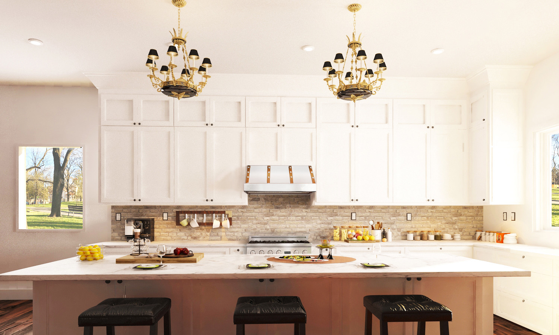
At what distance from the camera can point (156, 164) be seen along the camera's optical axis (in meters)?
4.70

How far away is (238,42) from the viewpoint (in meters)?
3.72

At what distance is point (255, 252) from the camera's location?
176 inches

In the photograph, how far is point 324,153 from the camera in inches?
190

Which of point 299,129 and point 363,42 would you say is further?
point 299,129

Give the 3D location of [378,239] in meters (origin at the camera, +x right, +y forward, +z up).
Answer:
(1.35, 4.92, -0.98)

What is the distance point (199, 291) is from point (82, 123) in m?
3.63

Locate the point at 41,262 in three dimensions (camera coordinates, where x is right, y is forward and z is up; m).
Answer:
(-3.32, 5.06, -1.34)

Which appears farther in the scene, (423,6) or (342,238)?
(342,238)

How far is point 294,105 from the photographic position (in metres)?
4.84

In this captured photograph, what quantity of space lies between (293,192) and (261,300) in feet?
7.39

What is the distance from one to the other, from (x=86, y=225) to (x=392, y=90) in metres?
4.66

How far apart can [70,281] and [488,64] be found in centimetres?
489

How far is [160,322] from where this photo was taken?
9.11 feet

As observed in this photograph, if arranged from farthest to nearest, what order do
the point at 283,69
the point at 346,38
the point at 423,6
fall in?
1. the point at 283,69
2. the point at 346,38
3. the point at 423,6

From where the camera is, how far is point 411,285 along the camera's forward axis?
2.86 meters

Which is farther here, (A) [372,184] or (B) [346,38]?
(A) [372,184]

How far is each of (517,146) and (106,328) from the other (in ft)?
15.9

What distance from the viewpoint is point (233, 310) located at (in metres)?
2.80

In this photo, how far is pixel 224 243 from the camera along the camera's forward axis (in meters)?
4.66

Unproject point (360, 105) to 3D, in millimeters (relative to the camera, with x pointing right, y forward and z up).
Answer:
(1095, 4871, 839)

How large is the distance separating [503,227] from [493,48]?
2.40 m

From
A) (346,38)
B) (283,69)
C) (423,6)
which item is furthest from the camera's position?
(283,69)
